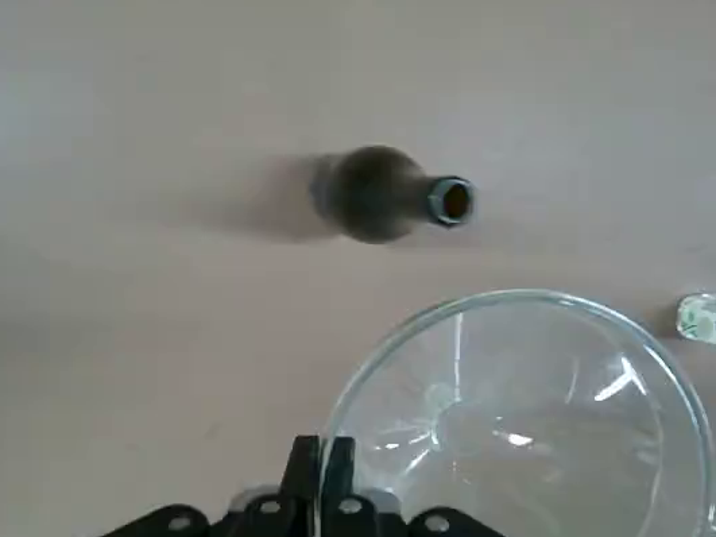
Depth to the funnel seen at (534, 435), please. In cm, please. Depth: 16.4 cm.
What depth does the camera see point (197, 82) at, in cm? Around 52.6 cm.
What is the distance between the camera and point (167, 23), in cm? Approximately 51.2 cm.
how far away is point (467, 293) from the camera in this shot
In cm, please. Roughly 62.3 cm.
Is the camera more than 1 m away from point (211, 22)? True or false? false
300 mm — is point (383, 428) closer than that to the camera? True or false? true
